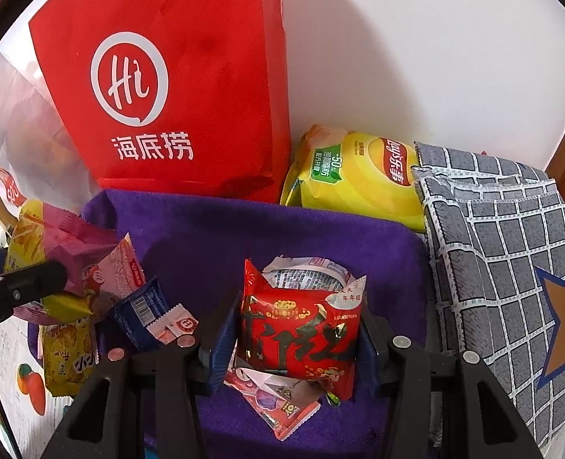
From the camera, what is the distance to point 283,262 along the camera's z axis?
0.186m

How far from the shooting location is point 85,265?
11.1 centimetres

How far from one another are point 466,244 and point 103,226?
347 mm

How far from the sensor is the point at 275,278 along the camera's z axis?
0.535ft

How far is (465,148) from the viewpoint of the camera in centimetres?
25.5

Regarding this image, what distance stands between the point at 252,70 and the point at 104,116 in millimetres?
144

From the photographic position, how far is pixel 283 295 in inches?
3.56

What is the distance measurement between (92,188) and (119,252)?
0.148m

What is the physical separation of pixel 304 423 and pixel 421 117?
1.087ft

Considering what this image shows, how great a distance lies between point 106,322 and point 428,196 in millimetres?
299

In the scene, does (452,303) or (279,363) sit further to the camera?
(452,303)

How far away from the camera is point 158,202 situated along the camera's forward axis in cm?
22.0

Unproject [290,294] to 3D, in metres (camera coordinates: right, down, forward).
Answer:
(0.003, 0.025, 0.090)

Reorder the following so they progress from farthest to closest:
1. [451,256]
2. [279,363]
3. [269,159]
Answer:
[269,159], [451,256], [279,363]

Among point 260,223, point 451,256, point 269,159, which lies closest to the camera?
point 451,256

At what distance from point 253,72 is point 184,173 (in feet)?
0.369

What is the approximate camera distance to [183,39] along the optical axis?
105 mm

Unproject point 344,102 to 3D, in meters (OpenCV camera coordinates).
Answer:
(0.069, -0.146, 0.247)

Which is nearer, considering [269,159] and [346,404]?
[346,404]

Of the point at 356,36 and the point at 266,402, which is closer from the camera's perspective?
the point at 266,402

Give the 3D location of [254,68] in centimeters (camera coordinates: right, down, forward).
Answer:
(-1.7, -9.4, 12.0)

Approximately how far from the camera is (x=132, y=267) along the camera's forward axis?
0.179m

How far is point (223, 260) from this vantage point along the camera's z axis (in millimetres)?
208
